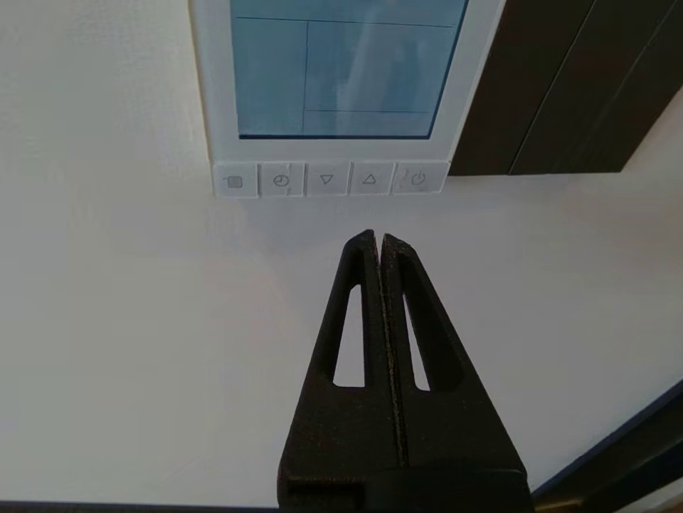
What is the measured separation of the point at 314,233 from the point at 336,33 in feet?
0.308

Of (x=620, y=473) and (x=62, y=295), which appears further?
(x=620, y=473)

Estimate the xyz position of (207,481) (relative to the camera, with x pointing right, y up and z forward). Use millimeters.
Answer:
(-116, -195, 395)

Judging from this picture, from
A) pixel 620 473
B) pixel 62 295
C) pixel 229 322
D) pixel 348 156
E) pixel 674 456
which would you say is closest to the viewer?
pixel 348 156

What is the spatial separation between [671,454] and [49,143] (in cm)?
91.7

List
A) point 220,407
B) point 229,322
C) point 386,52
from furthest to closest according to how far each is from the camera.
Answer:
point 220,407, point 229,322, point 386,52

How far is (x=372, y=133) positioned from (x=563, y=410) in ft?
1.238

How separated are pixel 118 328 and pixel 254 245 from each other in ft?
0.286

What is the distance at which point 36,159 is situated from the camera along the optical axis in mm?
156

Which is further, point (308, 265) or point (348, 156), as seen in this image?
point (308, 265)

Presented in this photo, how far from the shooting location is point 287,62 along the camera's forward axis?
0.128 meters

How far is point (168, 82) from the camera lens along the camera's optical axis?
0.475 ft

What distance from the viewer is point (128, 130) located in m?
0.154

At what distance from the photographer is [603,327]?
0.313 meters

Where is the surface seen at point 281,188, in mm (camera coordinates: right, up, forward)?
(-21, 23, 161)

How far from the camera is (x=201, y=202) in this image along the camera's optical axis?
0.594ft

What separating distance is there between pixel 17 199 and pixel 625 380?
0.444 m

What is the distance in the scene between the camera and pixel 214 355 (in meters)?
0.259

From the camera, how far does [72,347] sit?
232 mm

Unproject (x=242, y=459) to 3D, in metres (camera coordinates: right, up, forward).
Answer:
(-0.081, -0.165, 0.371)

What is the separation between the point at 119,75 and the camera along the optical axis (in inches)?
5.55

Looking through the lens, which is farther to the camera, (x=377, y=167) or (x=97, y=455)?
(x=97, y=455)

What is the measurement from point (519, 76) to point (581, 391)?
1.108 feet
